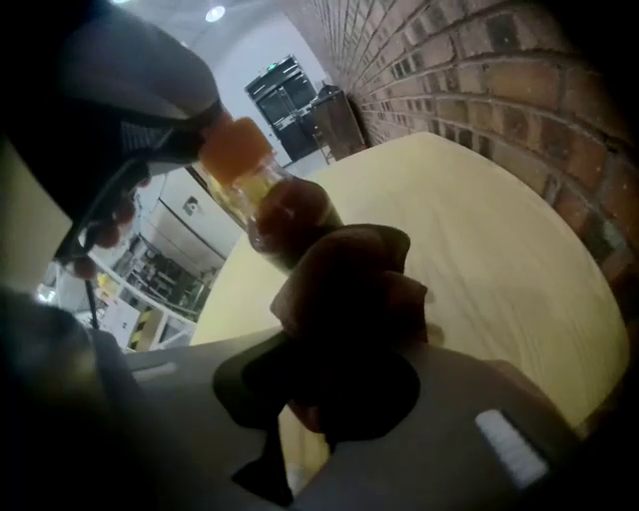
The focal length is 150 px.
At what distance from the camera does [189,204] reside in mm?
1293

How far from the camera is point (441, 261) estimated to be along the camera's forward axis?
0.119 metres

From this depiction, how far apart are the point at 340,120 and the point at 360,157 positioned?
1.485m

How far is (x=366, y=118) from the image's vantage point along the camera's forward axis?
1096 millimetres

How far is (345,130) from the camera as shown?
1.400 metres

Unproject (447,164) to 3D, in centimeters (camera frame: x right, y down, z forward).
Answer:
(21.9, -14.8, 19.4)

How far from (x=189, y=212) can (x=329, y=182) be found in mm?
1845

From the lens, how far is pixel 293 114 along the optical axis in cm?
356.7

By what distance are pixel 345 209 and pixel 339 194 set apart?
6.0 cm

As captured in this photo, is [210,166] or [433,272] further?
[433,272]

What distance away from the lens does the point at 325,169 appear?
43.5 cm

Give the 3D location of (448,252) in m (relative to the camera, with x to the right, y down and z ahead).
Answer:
(0.123, 0.002, 0.120)

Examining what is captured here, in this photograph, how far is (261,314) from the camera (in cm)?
18.9

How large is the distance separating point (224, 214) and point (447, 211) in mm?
1738

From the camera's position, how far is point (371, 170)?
294 millimetres

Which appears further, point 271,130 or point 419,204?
point 271,130

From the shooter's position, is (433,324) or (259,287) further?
(259,287)
